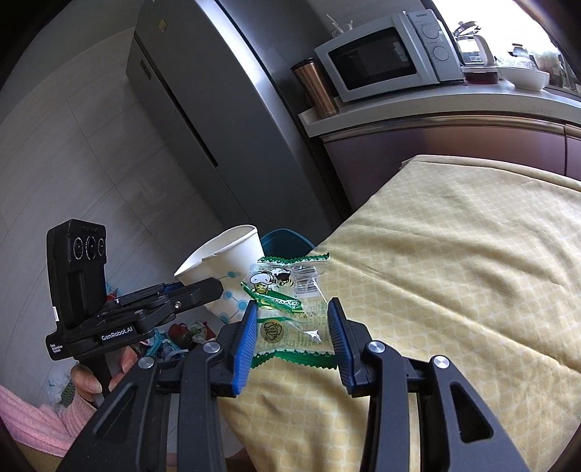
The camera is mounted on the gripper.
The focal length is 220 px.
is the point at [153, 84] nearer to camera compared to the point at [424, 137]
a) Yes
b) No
b

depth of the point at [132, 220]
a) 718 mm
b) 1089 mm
b

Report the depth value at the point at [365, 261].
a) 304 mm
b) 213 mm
b

